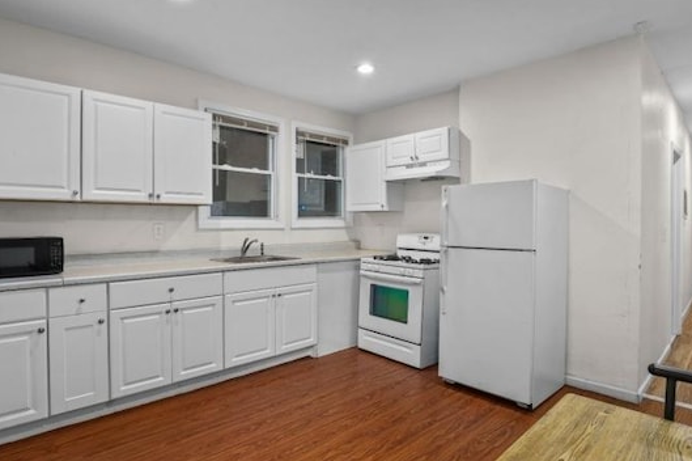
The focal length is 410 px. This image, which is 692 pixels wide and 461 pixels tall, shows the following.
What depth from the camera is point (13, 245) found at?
2.57 metres

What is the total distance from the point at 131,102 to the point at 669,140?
15.4ft

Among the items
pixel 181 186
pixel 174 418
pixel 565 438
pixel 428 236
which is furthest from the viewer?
pixel 428 236

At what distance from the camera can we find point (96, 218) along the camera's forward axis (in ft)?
10.5

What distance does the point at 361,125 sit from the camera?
5.11 metres

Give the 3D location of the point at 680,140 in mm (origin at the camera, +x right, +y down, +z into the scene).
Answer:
(3834, -1027, 4486)

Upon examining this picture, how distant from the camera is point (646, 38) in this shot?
111 inches

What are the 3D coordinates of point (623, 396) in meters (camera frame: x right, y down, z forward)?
(1.98, 1.17, 2.87)

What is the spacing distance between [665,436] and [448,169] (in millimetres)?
2962

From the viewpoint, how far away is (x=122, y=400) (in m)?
2.87

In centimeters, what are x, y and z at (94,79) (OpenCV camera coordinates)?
(-190, -115, 317)

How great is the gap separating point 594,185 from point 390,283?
6.09ft

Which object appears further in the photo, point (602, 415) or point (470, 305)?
point (470, 305)

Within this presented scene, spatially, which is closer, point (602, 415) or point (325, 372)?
point (602, 415)

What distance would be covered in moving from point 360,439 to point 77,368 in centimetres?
179

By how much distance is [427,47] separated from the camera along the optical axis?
3.13 metres

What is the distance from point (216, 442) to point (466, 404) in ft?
5.46

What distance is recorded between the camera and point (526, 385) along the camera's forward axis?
2.75 m

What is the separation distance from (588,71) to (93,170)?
3.67 meters

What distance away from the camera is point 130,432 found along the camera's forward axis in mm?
2597

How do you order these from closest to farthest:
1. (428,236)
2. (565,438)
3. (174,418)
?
1. (565,438)
2. (174,418)
3. (428,236)

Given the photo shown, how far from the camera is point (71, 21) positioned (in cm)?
283

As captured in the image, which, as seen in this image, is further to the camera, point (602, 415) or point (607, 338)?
point (607, 338)
